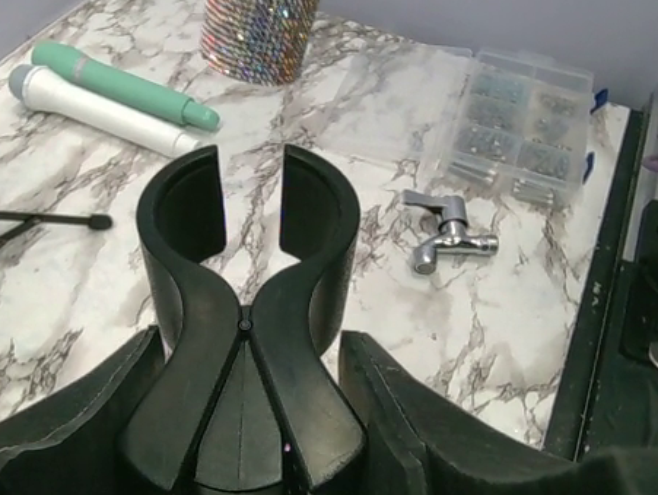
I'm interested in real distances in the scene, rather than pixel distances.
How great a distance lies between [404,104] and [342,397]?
0.623 m

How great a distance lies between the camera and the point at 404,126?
66.7 cm

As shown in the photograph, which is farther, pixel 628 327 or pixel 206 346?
pixel 628 327

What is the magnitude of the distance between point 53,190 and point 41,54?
0.181m

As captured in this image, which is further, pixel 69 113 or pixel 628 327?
pixel 69 113

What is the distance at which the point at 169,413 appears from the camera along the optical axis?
9.9 centimetres

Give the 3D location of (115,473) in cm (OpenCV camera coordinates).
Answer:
(-3.5, 3.8, 9.1)

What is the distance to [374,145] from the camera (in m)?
0.643

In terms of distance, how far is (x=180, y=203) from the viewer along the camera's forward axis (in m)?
0.161

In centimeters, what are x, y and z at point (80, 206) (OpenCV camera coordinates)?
(-24.7, -4.1, 55.2)

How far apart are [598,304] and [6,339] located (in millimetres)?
524

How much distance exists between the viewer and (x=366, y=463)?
100 millimetres

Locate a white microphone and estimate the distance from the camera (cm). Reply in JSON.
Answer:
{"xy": [97, 108], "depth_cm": 59.7}

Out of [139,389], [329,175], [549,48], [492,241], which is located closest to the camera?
[139,389]

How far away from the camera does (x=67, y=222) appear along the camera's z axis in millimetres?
512

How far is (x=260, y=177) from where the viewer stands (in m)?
0.598

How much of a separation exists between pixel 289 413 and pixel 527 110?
2.083 feet

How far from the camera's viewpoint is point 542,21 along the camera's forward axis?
737mm
